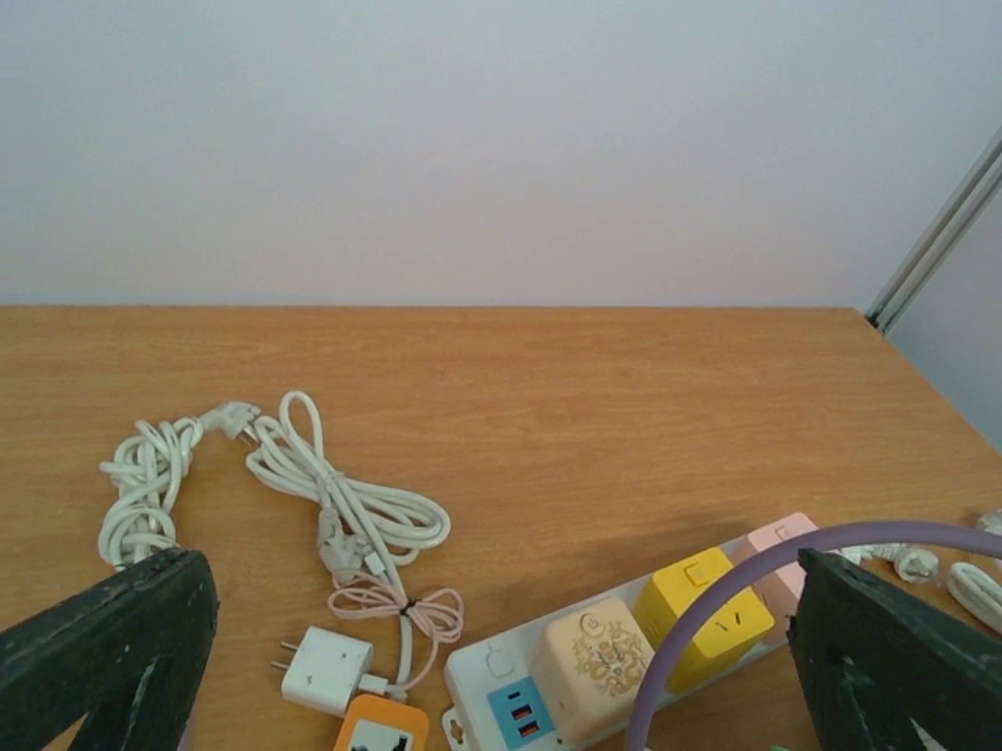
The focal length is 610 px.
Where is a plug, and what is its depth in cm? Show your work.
Position in the image: (329, 668)
Edge pixels: (292, 660), (384, 689)
Size in the image = sqrt((384 - 292)**2 + (689 - 660)**2) = 96 px
Real size ~ 5.9 cm
Distance = focal length * real size / size in the image = 610 * 5.9 / 96 = 37.5 cm
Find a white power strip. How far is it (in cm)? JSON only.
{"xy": [489, 665], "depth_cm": 38.5}
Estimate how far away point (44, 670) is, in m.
0.061
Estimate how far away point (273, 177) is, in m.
0.562
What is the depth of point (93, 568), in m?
0.418
